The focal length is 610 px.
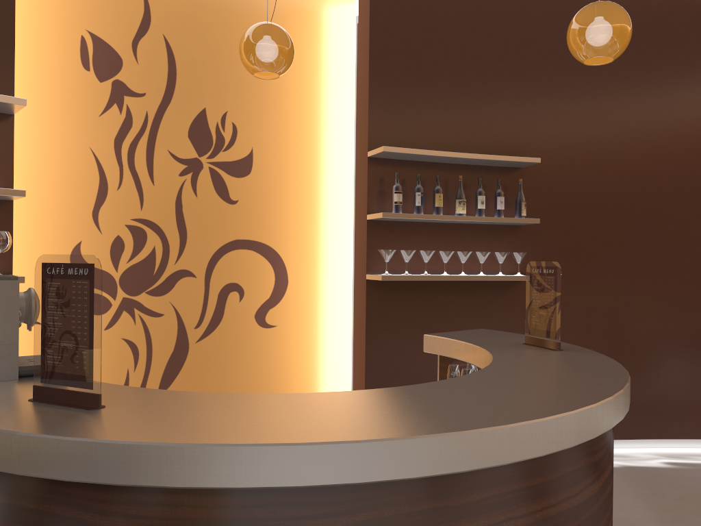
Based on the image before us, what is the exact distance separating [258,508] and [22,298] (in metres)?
1.23

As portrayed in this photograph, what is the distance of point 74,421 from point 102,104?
3.15m

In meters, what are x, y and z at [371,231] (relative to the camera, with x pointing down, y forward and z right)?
(-0.23, 4.32, 0.15)

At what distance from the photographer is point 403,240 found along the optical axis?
4.41 metres

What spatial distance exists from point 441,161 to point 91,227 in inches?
98.5

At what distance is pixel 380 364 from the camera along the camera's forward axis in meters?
4.35

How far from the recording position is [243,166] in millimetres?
4622

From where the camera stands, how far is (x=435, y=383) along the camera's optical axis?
202 cm

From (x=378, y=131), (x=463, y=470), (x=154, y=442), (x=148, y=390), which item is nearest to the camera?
(x=154, y=442)

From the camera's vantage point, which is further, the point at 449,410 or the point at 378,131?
the point at 378,131

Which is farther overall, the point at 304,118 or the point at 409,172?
the point at 304,118

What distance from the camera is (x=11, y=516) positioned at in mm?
1480

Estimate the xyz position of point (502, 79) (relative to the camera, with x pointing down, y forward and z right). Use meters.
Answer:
(-1.40, 4.66, 1.16)

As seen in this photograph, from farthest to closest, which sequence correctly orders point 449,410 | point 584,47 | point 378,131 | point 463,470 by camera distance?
1. point 378,131
2. point 584,47
3. point 449,410
4. point 463,470

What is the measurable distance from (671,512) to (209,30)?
447 centimetres

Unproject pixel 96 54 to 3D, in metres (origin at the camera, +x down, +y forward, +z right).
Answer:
(-1.40, 4.08, -1.71)

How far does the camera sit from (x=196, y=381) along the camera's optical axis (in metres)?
4.45

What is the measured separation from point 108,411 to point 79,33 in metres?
3.30

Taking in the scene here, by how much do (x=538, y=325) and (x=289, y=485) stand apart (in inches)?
76.3

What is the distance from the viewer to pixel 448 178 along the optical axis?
4532 millimetres

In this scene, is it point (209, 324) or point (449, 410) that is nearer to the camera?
point (449, 410)

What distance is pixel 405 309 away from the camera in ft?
14.5

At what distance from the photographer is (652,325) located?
4.87 meters
